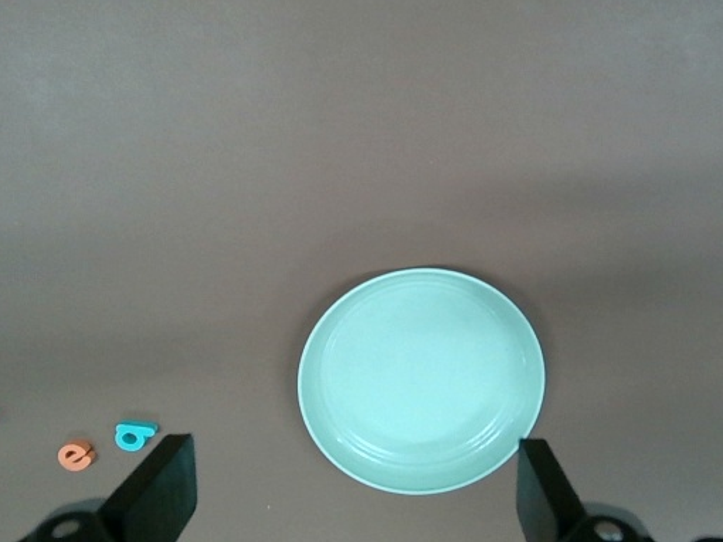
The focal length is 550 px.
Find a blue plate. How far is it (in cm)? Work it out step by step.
Position in the image: (424, 365)
Opposite edges: (337, 466), (505, 297)
Apparent size = √((505 - 337)² + (466 - 297)²) = 238 px
Actual size ≈ 19.8 cm
Distance = focal length × actual size / apparent size = 550 × 19.8 / 238 = 45.8 cm
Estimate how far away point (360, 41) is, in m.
0.40
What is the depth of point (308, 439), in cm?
47.3
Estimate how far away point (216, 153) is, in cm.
41.2
